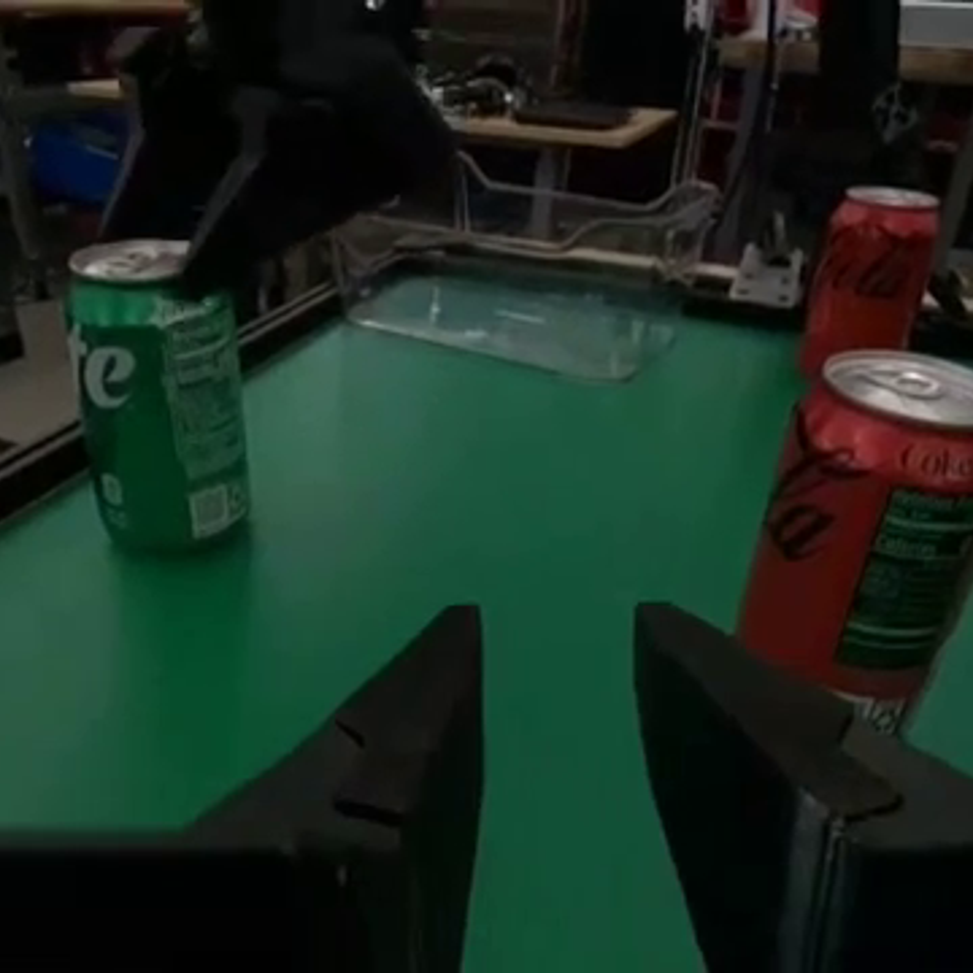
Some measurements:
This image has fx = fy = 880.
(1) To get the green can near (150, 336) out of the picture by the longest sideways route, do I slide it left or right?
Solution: Right.
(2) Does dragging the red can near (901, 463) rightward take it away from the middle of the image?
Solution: Yes.
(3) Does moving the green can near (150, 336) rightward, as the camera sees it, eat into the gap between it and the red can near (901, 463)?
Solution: Yes.
